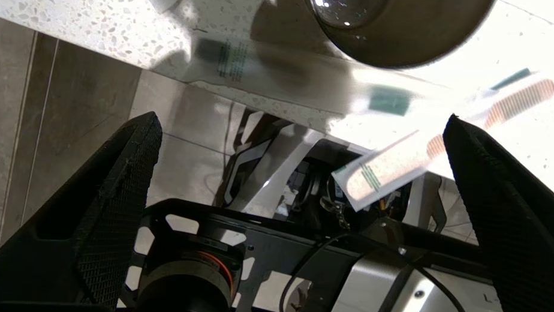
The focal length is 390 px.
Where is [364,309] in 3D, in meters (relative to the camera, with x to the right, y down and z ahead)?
(0.096, 0.169, 0.428)

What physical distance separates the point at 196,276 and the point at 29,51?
0.380 meters

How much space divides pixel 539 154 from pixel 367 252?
0.190 meters

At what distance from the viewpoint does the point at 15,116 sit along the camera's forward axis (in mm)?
527

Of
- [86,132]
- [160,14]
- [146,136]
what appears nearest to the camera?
[146,136]

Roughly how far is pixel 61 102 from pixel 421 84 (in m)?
0.587

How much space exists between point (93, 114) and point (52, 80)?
9.29 inches

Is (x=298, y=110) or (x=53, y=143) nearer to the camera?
(x=298, y=110)

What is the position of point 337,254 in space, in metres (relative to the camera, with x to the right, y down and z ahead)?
(0.064, 0.104, 0.411)

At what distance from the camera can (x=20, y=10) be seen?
0.250m

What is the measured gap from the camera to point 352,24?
26.4 centimetres

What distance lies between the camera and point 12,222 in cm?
60.9

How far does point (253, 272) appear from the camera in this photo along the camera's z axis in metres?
0.418

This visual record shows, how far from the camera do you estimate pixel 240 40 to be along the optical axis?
25.5 cm

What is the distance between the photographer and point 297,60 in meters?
0.265

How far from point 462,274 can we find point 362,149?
0.842ft

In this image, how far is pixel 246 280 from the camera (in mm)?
422

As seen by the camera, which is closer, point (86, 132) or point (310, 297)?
point (310, 297)

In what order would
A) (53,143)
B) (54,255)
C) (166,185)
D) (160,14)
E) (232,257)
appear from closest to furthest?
(54,255), (160,14), (232,257), (53,143), (166,185)

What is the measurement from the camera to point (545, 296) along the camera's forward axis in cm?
8.3

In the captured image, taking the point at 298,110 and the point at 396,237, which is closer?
the point at 298,110

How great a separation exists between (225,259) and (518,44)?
1.030 ft

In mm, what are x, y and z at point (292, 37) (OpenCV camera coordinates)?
(11, -83, 267)
